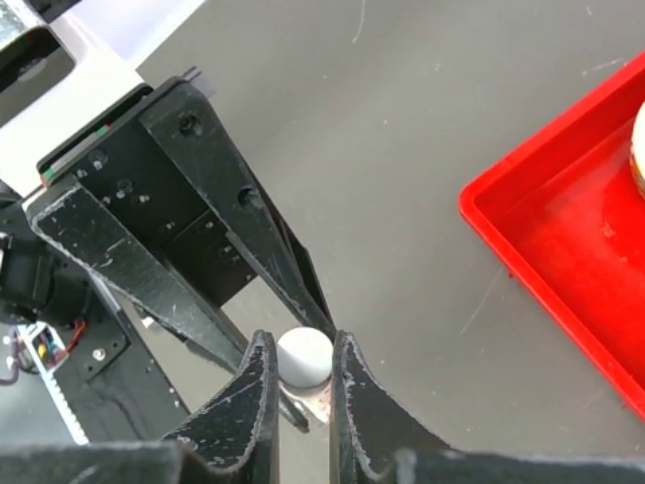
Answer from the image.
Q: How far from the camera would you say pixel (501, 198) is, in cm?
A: The camera is 49.4 cm from pixel (501, 198).
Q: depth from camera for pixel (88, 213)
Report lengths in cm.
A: I'd say 17.3 cm.
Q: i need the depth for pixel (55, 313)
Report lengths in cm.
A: That's 59.4 cm.
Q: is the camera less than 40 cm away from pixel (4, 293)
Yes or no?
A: No
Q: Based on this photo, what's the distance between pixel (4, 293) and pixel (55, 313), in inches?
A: About 3.6 in apart.
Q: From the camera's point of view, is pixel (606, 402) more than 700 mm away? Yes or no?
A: No
